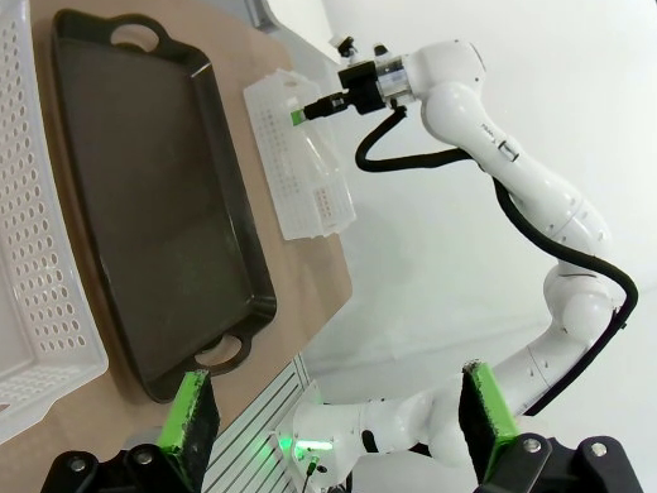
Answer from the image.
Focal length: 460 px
Find how much deeper the point at (479, 240) is than the point at (565, 207) in this image. Use cm. Looks like 114.9 centimetres.
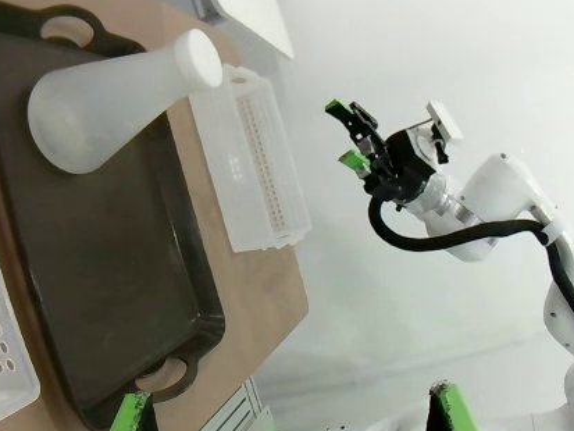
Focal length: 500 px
Find how much deeper the point at (477, 384) is than the point at (413, 25) in this image. Use cm. Looks like 27.7 centimetres.
